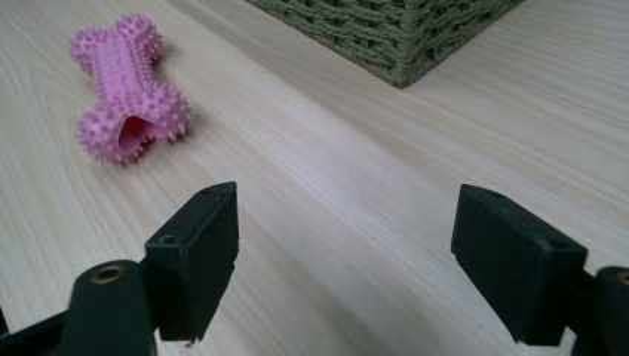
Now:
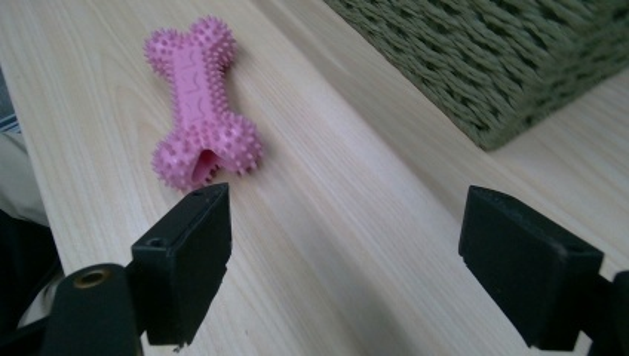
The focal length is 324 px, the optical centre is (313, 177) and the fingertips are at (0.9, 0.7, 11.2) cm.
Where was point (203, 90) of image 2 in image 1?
[127, 69]
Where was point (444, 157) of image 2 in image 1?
[363, 99]
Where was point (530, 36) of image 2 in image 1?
out of view
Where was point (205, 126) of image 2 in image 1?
[129, 96]
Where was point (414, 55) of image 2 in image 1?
[323, 18]
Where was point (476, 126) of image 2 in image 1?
[387, 67]
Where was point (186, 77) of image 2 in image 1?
[110, 62]
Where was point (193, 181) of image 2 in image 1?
[122, 149]
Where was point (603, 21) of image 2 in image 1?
out of view
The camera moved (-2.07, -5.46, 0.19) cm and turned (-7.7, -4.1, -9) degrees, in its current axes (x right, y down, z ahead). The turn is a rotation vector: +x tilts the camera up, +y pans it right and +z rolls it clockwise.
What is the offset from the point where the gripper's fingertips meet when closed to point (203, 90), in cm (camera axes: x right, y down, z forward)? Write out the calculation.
In image 1: (127, 69)
Lens distortion: small
With the camera's turn undone = (127, 69) rotated by (7.7, 4.1, 9) degrees = (169, -4)
Disparity in y = -4 − 90 = -94 px
Pixels from centre = -4 − 177 = -181 px
Depth = (focal length × move down − pixels from centre × move ahead) / disparity = (324 × (-5.46) − (-181) × 0.19) / (-94) = (-1769.04 − (-34.39)) / (-94) = -1734.65 / (-94) = 18.5 cm
Right of the camera = (x − centre x) × depth / focal length = (203 − 313) × 18.5 / 324 = -6.3 cm
Down from the camera = (y − centre y) × depth / focal length = (90 − 177) × 18.5 / 324 = -5.0 cm
Offset = (right, down, depth) − fingertips = (-6.3, -5.0, 18.5) − (0.9, 0.7, 11.2) = (-7.2, -5.7, 7.3) cm
Would the fingertips close on that exact spot? no
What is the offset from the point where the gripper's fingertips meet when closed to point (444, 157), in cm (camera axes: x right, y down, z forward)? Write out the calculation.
In image 1: (363, 99)
Lens distortion: small
With the camera's turn undone = (363, 99) rotated by (7.7, 4.1, 9) degrees = (405, 61)
Disparity in y = 61 − 157 = -96 px
Pixels from centre = 61 − 177 = -116 px
Depth = (focal length × move down − pixels from centre × move ahead) / disparity = (324 × (-5.46) − (-116) × 0.19) / (-96) = (-1769.04 − (-22.04)) / (-96) = -1747 / (-96) = 18.2 cm
Right of the camera = (x − centre x) × depth / focal length = (444 − 313) × 18.2 / 324 = 7.4 cm
Down from the camera = (y − centre y) × depth / focal length = (157 − 177) × 18.2 / 324 = -1.1 cm
Offset = (right, down, depth) − fingertips = (7.4, -1.1, 18.2) − (0.9, 0.7, 11.2) = (6.5, -1.8, 7.0) cm
Would the fingertips close on that exact spot? no
